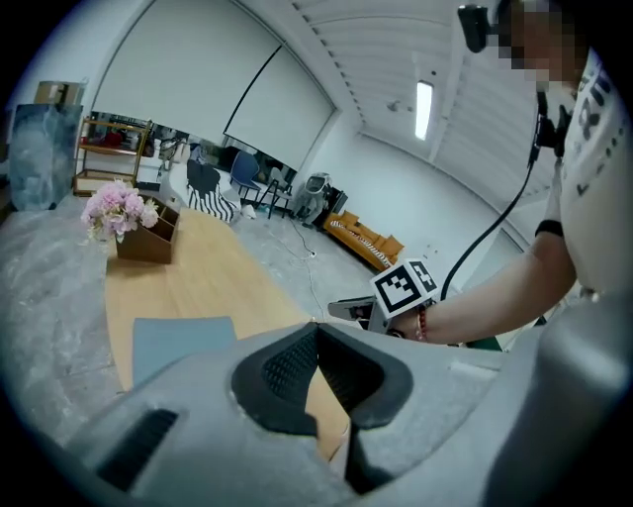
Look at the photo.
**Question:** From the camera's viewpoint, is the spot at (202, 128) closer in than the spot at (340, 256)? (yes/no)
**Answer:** Yes

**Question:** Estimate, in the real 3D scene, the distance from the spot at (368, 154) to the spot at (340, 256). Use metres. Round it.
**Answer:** 2.7 metres

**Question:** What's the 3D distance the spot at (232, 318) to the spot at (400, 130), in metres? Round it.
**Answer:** 4.1 metres

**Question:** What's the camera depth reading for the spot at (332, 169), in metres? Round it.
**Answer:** 3.5 metres

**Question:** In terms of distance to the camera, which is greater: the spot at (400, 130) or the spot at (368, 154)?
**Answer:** The spot at (368, 154)

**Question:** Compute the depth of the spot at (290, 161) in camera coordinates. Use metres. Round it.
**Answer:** 2.8 metres

